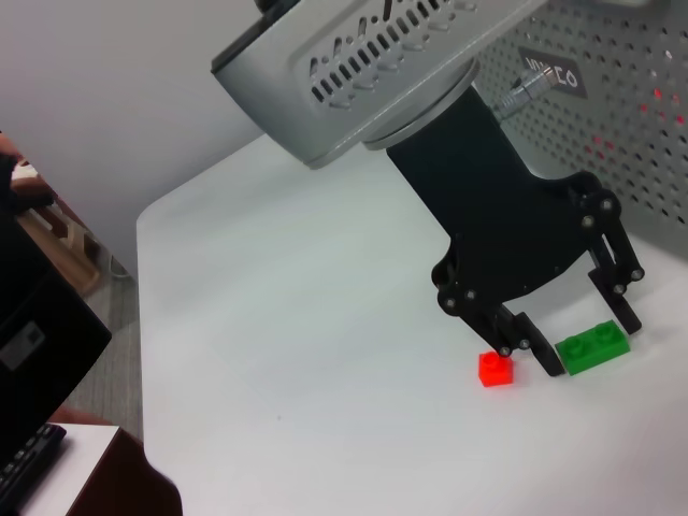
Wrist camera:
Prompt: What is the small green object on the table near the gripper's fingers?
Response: It is a green toy building brick.

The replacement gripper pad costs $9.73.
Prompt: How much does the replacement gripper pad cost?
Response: The replacement gripper pad costs $9.73.

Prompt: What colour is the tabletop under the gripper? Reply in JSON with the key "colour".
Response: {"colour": "white"}

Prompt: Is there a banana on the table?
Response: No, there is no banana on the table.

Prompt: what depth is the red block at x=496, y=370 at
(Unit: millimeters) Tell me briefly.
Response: Somewhere near 337 mm.

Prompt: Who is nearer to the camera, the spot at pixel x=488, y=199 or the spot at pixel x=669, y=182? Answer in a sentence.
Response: The closer one is the spot at pixel x=488, y=199.

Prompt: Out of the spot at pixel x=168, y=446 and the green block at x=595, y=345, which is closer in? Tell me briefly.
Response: Going with the green block at x=595, y=345.

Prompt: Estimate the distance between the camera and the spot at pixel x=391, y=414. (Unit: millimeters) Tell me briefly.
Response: About 360 mm from the camera.

